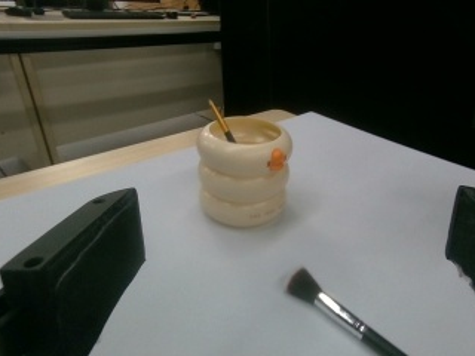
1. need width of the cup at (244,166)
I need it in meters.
0.096
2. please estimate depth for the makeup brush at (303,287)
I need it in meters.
0.272
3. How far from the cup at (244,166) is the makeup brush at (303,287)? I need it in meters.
0.122
